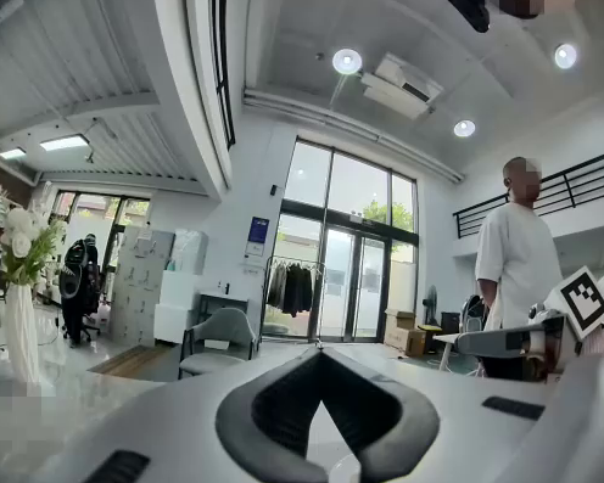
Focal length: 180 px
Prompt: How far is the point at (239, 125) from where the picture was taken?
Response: 3.78 m

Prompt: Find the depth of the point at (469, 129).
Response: 3.00 m

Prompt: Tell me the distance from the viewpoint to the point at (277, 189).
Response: 3.55 m

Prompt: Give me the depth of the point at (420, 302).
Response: 3.67 m

